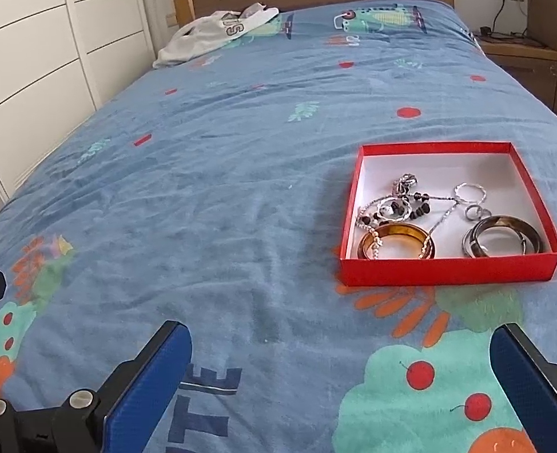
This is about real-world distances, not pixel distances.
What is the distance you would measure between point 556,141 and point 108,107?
1350 mm

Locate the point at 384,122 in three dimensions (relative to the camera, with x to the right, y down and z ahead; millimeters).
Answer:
(176, -178, 565)

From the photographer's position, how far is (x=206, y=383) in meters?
0.279

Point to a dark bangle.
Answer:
(503, 235)

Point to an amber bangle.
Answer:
[397, 244]

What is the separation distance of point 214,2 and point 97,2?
2.247ft

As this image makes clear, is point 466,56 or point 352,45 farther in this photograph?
point 352,45

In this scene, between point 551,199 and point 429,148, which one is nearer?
point 551,199

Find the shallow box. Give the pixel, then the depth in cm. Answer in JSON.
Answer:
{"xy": [450, 268], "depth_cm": 27.7}

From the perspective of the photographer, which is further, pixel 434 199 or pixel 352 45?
pixel 352 45

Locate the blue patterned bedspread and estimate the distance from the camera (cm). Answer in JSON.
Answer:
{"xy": [230, 176], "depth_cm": 51.8}

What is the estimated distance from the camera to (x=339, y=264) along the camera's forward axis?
1.124 feet

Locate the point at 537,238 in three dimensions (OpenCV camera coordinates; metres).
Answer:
(0.254, 0.013, 0.280)

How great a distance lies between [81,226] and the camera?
1.710ft

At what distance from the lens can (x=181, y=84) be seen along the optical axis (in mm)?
1092

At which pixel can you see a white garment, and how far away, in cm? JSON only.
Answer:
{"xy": [213, 31], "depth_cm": 144.9}

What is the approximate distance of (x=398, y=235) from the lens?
354 mm

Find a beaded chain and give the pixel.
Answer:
[392,207]

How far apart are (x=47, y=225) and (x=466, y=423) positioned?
2.249 ft

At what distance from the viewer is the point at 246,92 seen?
82.5 cm

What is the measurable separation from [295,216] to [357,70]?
595 millimetres

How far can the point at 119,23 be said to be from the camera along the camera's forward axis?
1.664m

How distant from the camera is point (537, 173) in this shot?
0.368 metres
